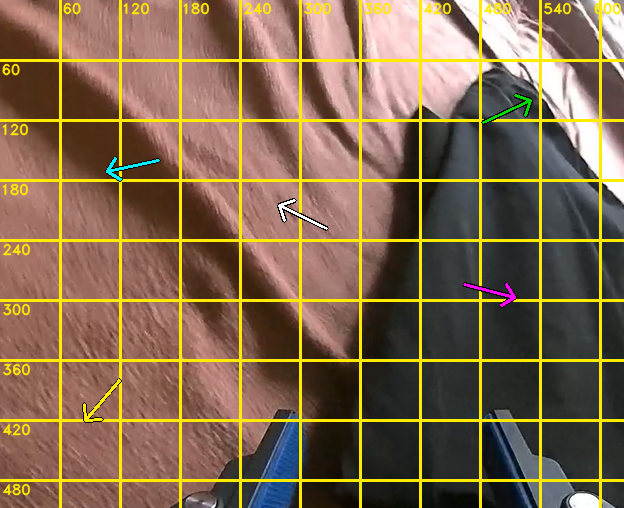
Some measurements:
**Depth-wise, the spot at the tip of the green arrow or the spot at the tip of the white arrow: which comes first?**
The spot at the tip of the white arrow.

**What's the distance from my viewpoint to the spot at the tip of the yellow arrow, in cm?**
9.6 cm.

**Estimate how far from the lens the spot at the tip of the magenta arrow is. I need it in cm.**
18.3 cm.

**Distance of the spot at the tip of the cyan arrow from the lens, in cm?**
12.6 cm.

